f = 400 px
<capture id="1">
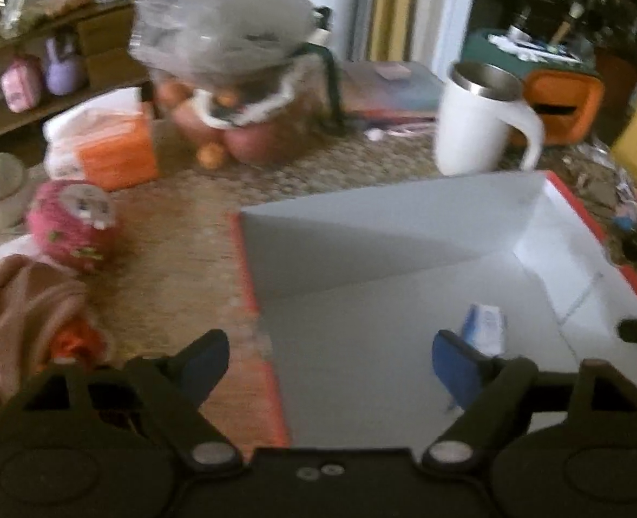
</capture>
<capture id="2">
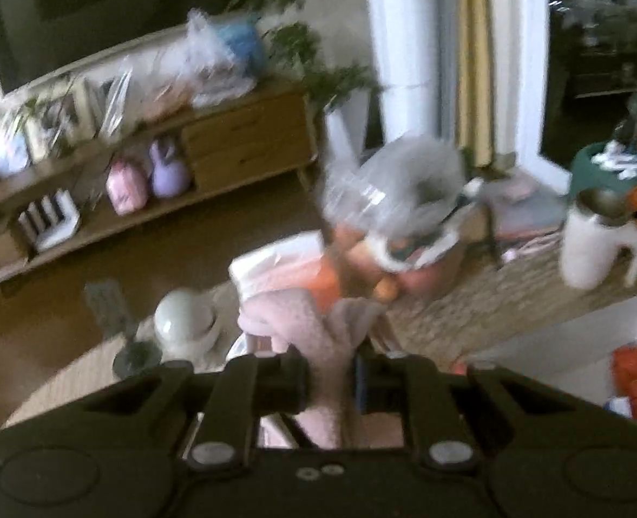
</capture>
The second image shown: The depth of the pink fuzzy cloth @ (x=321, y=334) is 13 cm.
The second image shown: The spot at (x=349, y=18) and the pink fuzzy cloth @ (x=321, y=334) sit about 178 cm from each other.
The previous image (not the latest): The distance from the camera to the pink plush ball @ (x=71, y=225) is 30 cm.
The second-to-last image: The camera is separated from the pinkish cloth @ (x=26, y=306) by 25 cm.
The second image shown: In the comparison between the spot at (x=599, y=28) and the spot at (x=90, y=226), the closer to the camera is the spot at (x=90, y=226).
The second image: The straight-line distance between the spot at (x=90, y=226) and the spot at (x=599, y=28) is 334 cm.
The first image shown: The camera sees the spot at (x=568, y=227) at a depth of 29 cm.
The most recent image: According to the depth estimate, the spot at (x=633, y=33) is 205 cm from the camera.
